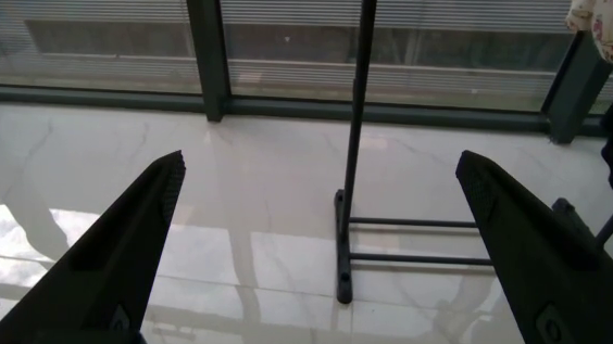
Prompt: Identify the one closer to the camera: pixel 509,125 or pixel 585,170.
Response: pixel 585,170

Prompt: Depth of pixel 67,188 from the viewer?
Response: about 1.33 metres

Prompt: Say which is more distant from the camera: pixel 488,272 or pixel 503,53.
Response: pixel 503,53

